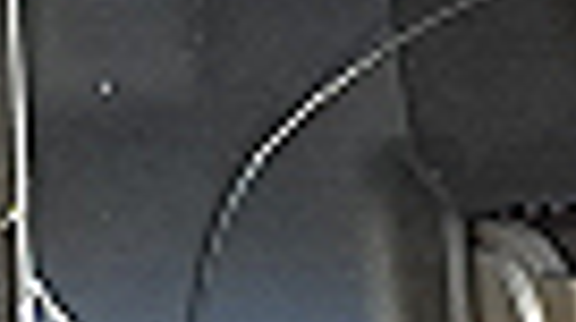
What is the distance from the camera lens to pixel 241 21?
45.0 centimetres

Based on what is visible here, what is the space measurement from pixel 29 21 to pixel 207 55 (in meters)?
0.097

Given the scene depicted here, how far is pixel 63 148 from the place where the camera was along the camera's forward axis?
40.3 centimetres

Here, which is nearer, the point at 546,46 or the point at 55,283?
the point at 55,283

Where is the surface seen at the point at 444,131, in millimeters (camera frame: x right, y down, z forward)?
(102, -19, 498)

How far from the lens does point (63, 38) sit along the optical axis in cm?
41.8

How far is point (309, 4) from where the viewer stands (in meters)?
0.465

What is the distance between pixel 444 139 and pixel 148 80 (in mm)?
195

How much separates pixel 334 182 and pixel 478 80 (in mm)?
147

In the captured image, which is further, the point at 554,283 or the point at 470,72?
the point at 470,72

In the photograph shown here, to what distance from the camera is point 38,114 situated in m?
0.405

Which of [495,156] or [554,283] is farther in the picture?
[495,156]

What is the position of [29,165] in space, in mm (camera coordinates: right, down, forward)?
(-134, 3, 398)

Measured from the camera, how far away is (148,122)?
0.419 meters

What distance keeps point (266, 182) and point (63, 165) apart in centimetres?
11.0

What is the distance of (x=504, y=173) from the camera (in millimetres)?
500

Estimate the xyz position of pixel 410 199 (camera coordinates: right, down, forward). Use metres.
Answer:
(0.071, 0.022, 0.437)

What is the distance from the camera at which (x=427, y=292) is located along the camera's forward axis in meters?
0.418

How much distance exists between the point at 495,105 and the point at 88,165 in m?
0.273

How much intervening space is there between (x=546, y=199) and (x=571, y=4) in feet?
0.518

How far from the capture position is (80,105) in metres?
0.412
